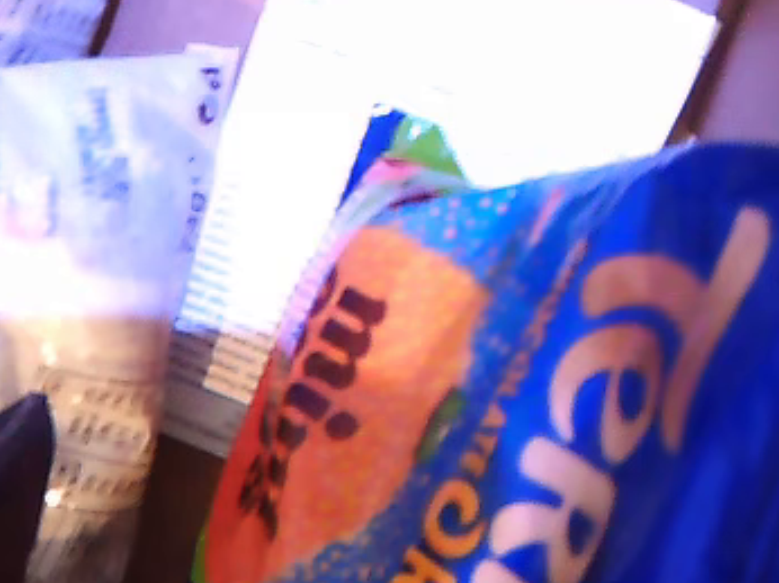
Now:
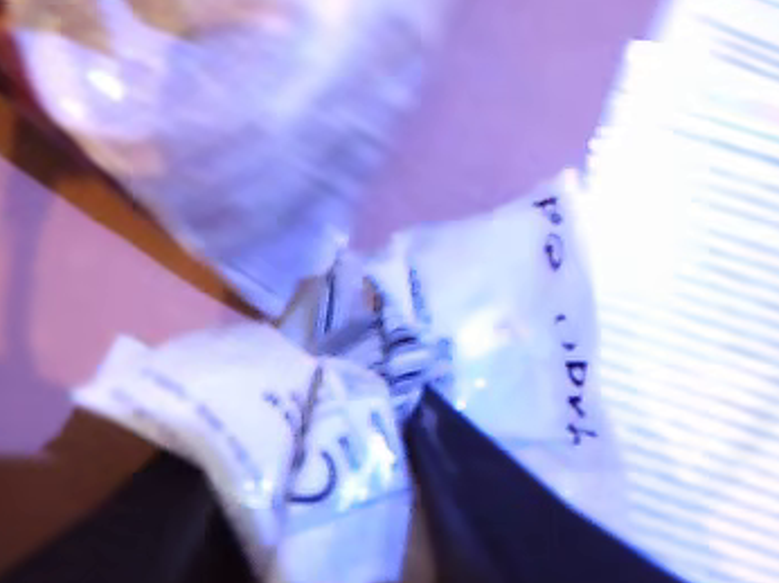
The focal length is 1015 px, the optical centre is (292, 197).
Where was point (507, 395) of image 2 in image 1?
[129, 235]
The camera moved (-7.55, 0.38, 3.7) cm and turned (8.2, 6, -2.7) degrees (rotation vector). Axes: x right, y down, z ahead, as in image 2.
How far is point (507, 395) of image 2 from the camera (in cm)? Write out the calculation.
Same point in image 1: (129, 235)
Lens distortion: small
Without the rotation = (129, 235) rotated by (-8.2, -6, 2.7) degrees = (9, 374)
Shift in x = 9 - 507 = -498 px
Pixels from centre = 9 - 292 = -283 px
Depth = (focal length * move right - pixels from centre * move ahead) / shift = (1015 * (-7.55) - (-283) * 3.7) / (-498) = (-7663.25 - (-1047.1)) / (-498) = -6616.15 / (-498) = 13.3 cm
